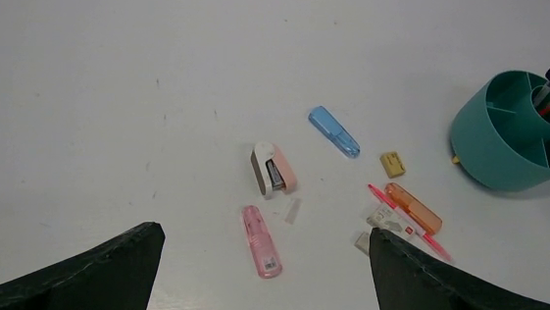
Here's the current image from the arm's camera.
Laterally, the teal organiser cup lies away from the gripper tips by 0.277 m right.
The gripper's remaining advance to be level with the teal organiser cup is 0.244 m.
